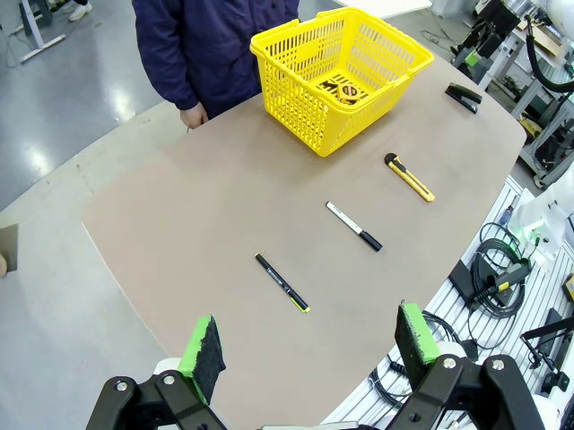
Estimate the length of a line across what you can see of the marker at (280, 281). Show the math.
Actual size ≈ 13.4 cm
Opposite edges: (255, 255), (308, 311)
Size in pixels = sqrt((308 - 255)^2 + (311 - 255)^2) = 77 px
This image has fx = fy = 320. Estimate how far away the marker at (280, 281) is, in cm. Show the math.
Depth = focal length * actual size / size in pixels = 320 * 13.4 / 77 = 55.7 cm
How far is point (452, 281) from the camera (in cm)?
74.2
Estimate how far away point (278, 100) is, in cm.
63.6
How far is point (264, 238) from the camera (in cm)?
58.5
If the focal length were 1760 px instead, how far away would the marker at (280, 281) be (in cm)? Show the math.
Depth = focal length * actual size / size in pixels = 1760 * 13.4 / 77 = 306.3 cm
